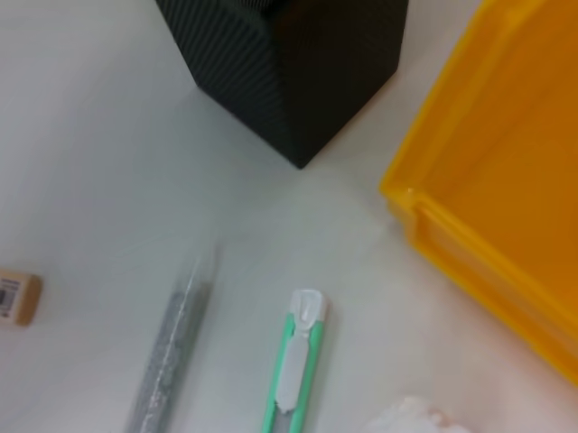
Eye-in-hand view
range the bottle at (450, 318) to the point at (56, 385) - no bottle in this image
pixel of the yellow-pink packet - not in view
